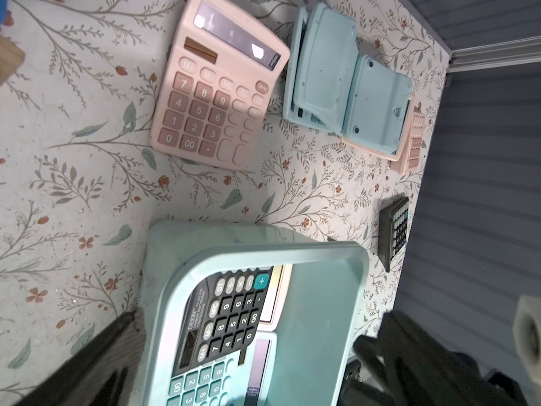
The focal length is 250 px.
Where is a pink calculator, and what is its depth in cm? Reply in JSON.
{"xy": [227, 56], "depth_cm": 25.6}
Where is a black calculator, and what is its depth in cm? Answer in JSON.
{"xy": [222, 311], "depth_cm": 25.6}
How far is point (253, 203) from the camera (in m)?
0.345
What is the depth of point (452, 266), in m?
0.651
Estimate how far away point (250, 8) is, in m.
0.290
